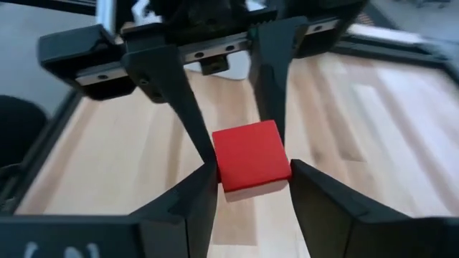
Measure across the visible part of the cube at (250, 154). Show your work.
Physical size ≈ 3.4 cm
Edge pixels: (243, 125), (260, 195)
Apparent size = sqrt((260 - 243)^2 + (195 - 125)^2) = 72 px
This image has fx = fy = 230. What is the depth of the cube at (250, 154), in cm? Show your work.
Distance = focal length * physical size / apparent size = 230 * 3.4 / 72 = 10.9 cm
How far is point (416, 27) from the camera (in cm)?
309.4
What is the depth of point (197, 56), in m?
0.148
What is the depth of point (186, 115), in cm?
12.5
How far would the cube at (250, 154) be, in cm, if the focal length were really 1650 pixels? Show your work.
Distance = focal length * physical size / apparent size = 1650 * 3.4 / 72 = 77.9 cm
